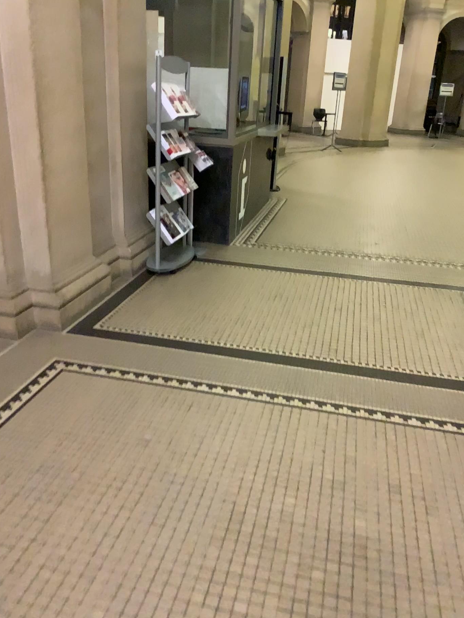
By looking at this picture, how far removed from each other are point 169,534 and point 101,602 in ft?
1.05

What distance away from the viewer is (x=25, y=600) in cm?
159

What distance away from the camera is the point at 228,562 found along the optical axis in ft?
5.77

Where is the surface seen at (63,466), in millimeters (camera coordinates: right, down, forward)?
(-673, 628, 2156)

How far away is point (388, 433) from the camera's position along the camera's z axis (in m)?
2.45

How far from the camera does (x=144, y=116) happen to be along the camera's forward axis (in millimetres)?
4249

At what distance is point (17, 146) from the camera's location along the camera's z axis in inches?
114

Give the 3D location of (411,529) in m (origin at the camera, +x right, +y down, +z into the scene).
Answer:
(0.64, 0.79, 1.92)

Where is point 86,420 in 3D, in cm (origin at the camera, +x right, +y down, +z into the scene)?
(-66, 51, 245)

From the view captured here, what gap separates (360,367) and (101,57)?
2.58 meters

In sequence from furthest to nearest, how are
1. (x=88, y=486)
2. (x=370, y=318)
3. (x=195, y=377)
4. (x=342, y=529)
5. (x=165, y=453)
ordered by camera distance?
1. (x=370, y=318)
2. (x=195, y=377)
3. (x=165, y=453)
4. (x=88, y=486)
5. (x=342, y=529)

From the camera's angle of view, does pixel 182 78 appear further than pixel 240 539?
Yes

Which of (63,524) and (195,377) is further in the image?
(195,377)

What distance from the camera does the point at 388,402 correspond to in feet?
8.85

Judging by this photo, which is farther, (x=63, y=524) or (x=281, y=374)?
(x=281, y=374)

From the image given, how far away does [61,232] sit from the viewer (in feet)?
10.7

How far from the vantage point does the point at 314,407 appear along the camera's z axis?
2639 millimetres

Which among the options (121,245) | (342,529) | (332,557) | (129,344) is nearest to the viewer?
(332,557)

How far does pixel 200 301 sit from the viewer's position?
12.6 feet

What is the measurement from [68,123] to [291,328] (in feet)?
6.10

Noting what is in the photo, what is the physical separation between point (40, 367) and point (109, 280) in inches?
50.2

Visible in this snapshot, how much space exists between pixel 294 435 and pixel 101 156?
95.5 inches

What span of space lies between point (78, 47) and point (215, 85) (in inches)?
76.5
